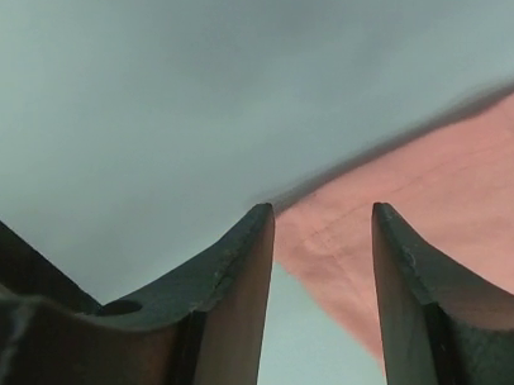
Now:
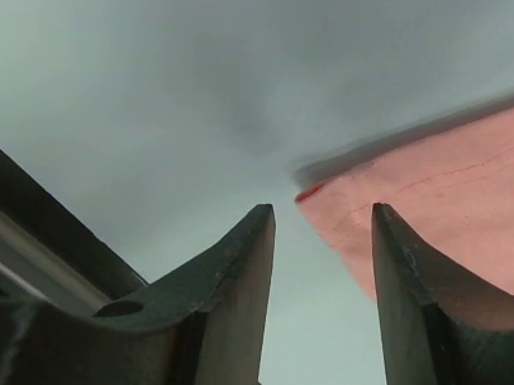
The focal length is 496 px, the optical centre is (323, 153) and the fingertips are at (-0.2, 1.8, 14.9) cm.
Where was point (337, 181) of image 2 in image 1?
[287, 213]
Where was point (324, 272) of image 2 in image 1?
[283, 299]
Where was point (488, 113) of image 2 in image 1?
[403, 142]
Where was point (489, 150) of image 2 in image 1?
[411, 173]
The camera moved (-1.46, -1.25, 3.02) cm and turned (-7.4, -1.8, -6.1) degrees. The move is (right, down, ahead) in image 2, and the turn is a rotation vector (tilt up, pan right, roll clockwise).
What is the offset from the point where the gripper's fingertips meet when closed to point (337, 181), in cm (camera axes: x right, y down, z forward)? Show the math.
In image 1: (287, 213)
Lens distortion: small
Without the rotation = (287, 213) rotated by (7.4, 1.8, 6.1) degrees = (300, 145)
Parallax in x = 300 - 337 = -37 px
Pixels from centre = 300 - 323 = -23 px
Depth = (focal length * move right - pixels from centre * move ahead) / parallax = (496 * (-1.46) - (-23) * 3.02) / (-37) = (-724.16 - (-69.46)) / (-37) = -654.7 / (-37) = 17.7 cm
Right of the camera = (x - centre x) * depth / focal length = (337 - 323) * 17.7 / 496 = 0.5 cm
Down from the camera = (y - centre y) * depth / focal length = (181 - 153) * 17.7 / 496 = 1.0 cm
From the fingertips = (right, down, depth) - fingertips = (0.5, 1.0, 17.7) - (-0.2, 1.8, 14.9) = (0.7, -0.8, 2.8) cm
Would closing now pinch that exact spot? no
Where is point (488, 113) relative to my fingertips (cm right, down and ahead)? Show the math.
In image 1: (403, 142)
Lens distortion: small
Without the rotation = (403, 142) rotated by (7.4, 1.8, 6.1) degrees = (424, 87)
Parallax in x = 424 - 488 = -64 px
Pixels from centre = 424 - 323 = 101 px
Depth = (focal length * move right - pixels from centre * move ahead) / parallax = (496 * (-1.46) - 101 * 3.02) / (-64) = (-724.16 - 305.02) / (-64) = -1029.18 / (-64) = 16.1 cm
Right of the camera = (x - centre x) * depth / focal length = (488 - 323) * 16.1 / 496 = 5.4 cm
Down from the camera = (y - centre y) * depth / focal length = (113 - 153) * 16.1 / 496 = -1.3 cm
From the fingertips = (right, down, depth) - fingertips = (5.4, -1.3, 16.1) - (-0.2, 1.8, 14.9) = (5.6, -3.1, 1.2) cm
Would closing now pinch that exact spot? no
